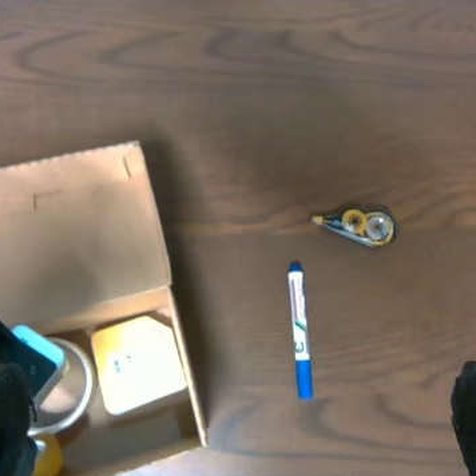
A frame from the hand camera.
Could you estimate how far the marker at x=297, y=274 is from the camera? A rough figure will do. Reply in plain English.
Seen from the camera, the marker lies at a depth of 48 cm.
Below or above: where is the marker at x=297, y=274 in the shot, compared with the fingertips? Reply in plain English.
The marker at x=297, y=274 appears above the fingertips in the shot.
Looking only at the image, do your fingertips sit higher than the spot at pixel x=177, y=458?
Yes.
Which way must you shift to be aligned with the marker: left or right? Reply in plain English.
Aligning the TCP with the marker requires a shift to the right.
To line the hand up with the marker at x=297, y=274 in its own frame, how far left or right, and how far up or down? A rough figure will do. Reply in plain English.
The sideways and vertical offset from the gripper's axis to the marker at x=297, y=274 is 6 cm to the right and 16 cm down.
